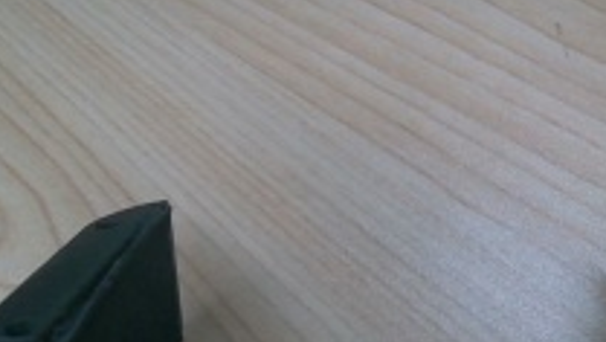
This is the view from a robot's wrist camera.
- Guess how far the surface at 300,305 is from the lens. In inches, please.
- I'd say 4.2 inches.
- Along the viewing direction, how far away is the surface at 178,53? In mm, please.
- About 136 millimeters from the camera.
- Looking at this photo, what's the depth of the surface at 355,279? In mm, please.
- It's 108 millimeters away.
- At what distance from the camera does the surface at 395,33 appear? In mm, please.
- Maybe 136 millimeters.
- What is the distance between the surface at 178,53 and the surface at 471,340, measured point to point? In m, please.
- Just about 0.083 meters.
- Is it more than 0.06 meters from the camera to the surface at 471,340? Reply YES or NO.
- YES.
